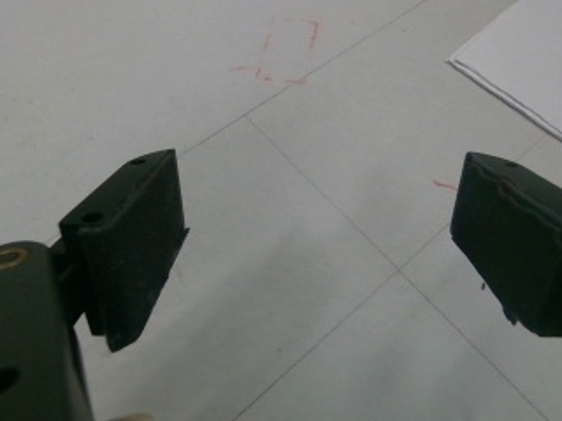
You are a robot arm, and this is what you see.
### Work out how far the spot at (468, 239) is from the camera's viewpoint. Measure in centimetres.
10

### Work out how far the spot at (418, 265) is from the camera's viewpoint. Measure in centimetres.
14

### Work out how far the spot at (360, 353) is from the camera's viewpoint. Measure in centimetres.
12

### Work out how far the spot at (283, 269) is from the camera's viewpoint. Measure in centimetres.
14

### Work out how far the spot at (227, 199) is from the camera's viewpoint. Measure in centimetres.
15

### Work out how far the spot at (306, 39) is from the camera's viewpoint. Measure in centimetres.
19

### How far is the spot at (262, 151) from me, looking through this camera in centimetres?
16

